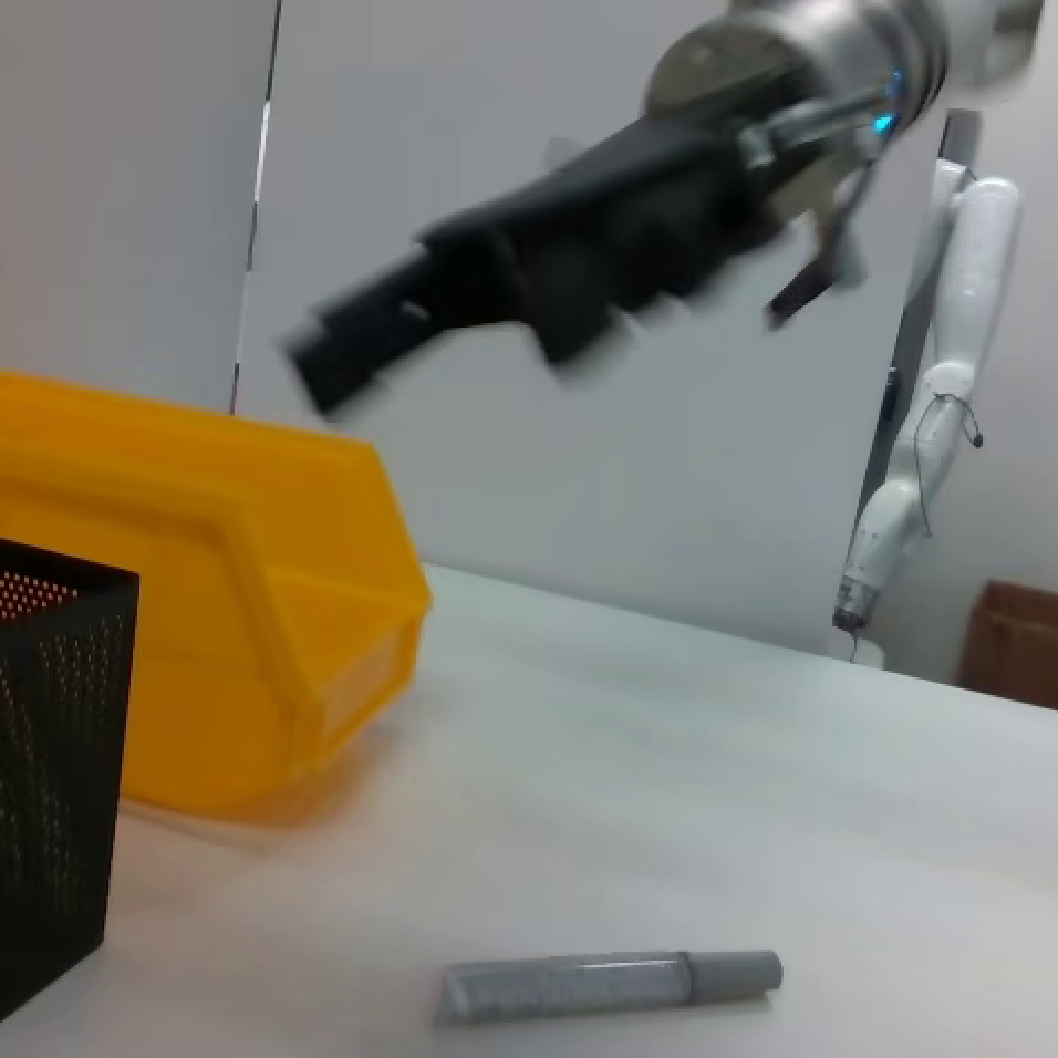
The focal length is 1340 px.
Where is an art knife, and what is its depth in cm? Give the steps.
Pixel: (607, 983)
Endpoints: (607, 955), (610, 1012)
Size in the image = sqrt((610 - 607)^2 + (1012 - 955)^2) = 57 px
Actual size: about 1.6 cm
Depth = focal length * actual size / size in the image = 1340 * 1.6 / 57 = 37.6 cm
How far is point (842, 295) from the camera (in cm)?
78.1
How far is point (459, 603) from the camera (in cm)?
79.2
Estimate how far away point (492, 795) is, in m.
0.53
